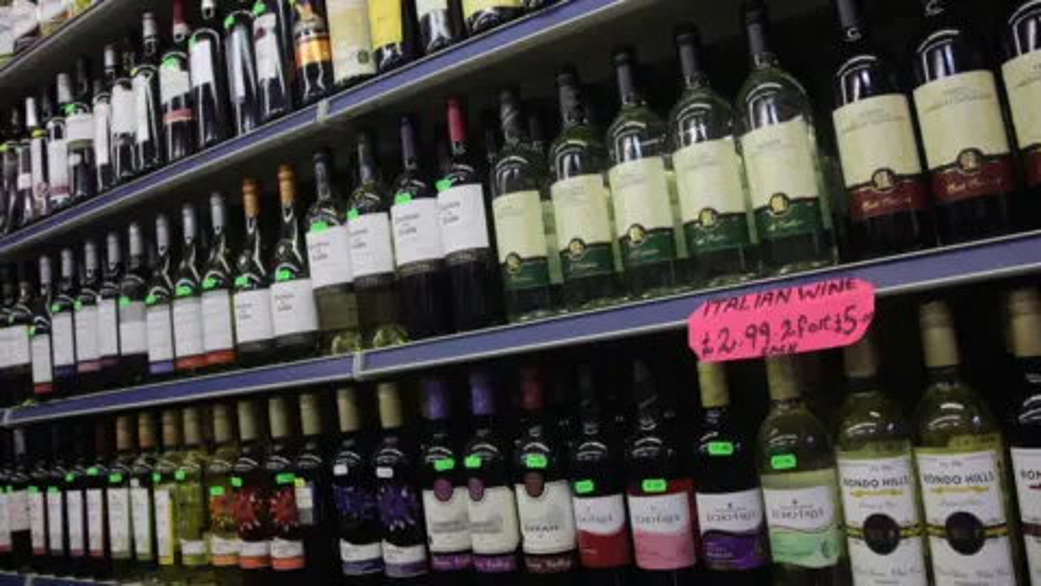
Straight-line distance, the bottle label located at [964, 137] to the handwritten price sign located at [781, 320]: twenty-six centimetres.
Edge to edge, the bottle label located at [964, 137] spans eight centimetres.
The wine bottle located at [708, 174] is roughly seven centimetres across.
